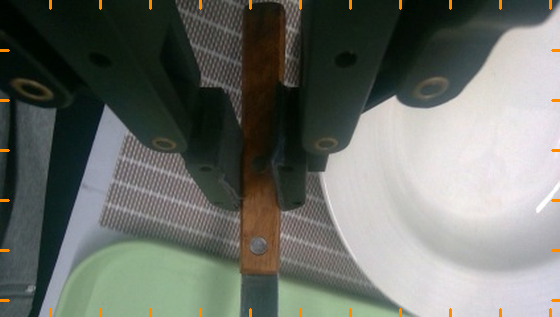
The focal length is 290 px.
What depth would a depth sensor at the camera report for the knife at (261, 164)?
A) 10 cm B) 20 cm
A
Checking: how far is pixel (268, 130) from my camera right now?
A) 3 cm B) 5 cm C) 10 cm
C
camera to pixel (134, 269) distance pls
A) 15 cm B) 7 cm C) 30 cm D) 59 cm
A
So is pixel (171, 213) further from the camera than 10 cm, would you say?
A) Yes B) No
A
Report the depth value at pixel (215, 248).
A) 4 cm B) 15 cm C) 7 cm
B
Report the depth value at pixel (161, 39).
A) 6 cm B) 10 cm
A
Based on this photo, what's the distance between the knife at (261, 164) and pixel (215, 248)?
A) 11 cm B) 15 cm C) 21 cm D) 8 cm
D
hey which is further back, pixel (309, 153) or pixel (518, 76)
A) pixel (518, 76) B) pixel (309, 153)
A
